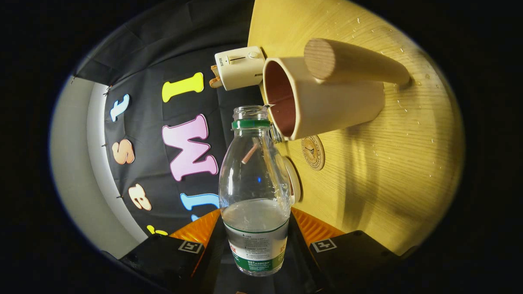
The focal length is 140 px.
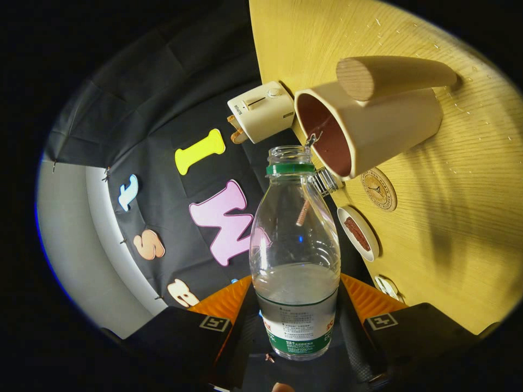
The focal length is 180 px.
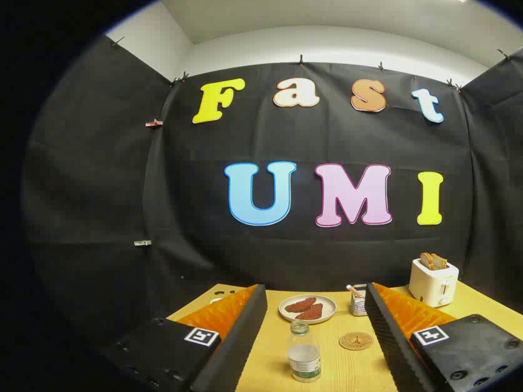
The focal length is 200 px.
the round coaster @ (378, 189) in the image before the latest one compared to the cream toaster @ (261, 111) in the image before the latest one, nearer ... the round coaster
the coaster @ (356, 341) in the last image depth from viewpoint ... 13.9 inches
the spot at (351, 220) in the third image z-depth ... 31.2 inches
